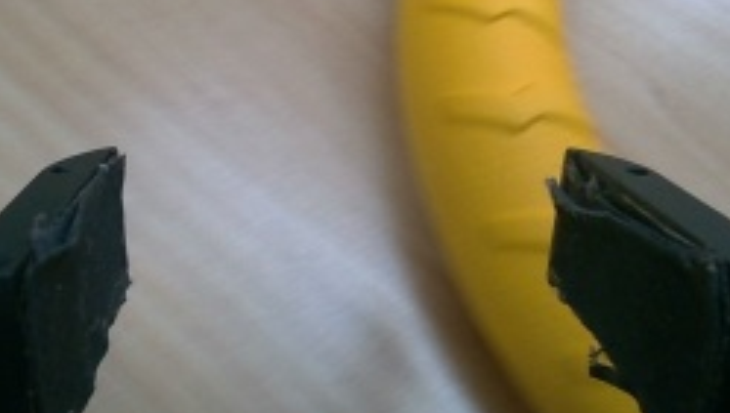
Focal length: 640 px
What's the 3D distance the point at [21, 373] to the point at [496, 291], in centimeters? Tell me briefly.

About 9.8 cm apart.

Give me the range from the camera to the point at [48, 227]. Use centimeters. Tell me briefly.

The camera is 7.1 cm from the point at [48, 227].

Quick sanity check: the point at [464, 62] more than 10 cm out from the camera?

yes

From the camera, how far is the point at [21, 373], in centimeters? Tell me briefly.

Roughly 6.5 cm.

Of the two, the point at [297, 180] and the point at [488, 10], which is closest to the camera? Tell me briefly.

The point at [488, 10] is closest.

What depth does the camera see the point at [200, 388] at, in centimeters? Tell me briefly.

Its depth is about 15.0 cm.

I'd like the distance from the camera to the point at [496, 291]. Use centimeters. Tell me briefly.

Close to 14.0 cm.

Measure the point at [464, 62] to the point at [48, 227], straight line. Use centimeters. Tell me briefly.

That's roughly 10.0 cm.

